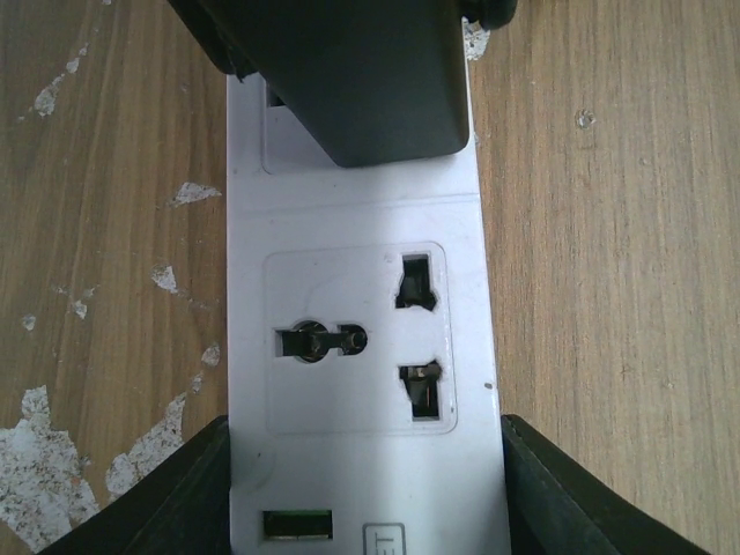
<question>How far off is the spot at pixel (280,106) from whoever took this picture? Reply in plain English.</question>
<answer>The depth is 90 mm.</answer>
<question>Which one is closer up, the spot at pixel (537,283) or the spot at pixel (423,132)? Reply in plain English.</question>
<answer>The spot at pixel (423,132) is nearer.</answer>
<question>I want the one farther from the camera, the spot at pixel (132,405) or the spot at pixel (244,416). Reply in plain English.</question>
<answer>The spot at pixel (132,405) is more distant.</answer>
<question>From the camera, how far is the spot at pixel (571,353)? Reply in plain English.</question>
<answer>105 mm.</answer>
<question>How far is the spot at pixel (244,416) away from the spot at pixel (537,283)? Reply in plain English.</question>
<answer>Looks like 72 mm.</answer>
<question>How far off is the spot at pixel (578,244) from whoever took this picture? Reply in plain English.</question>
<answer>Approximately 109 mm.</answer>
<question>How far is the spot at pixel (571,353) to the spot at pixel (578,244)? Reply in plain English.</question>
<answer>Around 26 mm.</answer>
